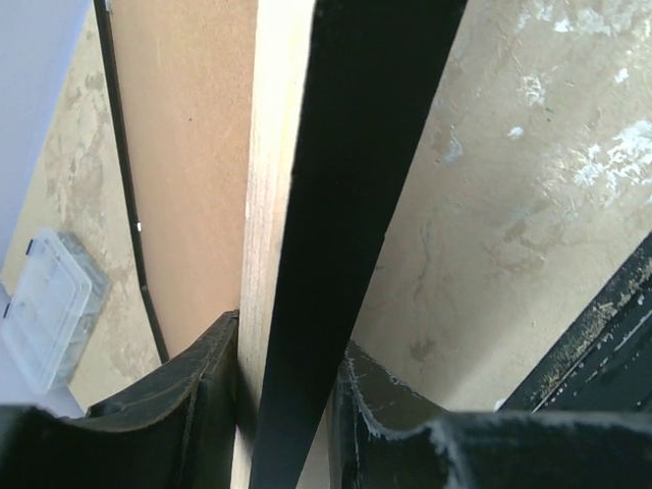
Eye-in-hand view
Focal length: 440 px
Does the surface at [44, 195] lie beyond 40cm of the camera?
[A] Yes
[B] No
A
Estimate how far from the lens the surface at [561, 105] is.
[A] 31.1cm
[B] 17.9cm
A
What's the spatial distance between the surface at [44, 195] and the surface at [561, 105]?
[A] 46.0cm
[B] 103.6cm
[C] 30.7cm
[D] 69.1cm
D
